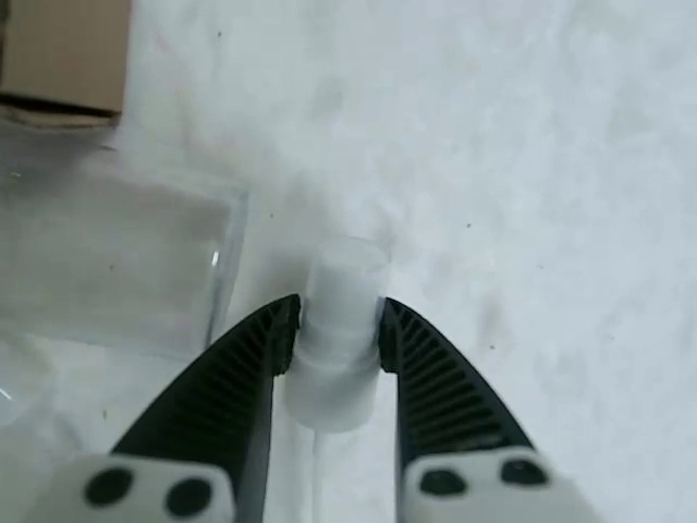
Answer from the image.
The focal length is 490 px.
The bench at (522, 163) is how far from the camera?

roughly 142 mm

Point (586, 387) is how far from the camera?

roughly 154 mm

Point (171, 304) is how far from the camera?

roughly 138 mm

Point (547, 145) is how far from the camera?

roughly 141 mm

Point (640, 211) is how far from the camera?

roughly 143 mm

